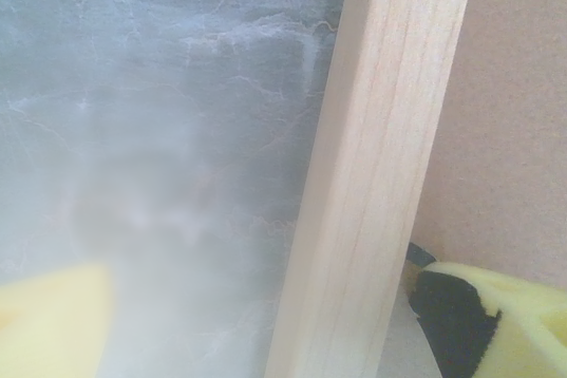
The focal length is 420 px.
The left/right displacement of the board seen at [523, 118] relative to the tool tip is 2.4 inches right.
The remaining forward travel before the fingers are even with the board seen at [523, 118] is 0.9 inches.
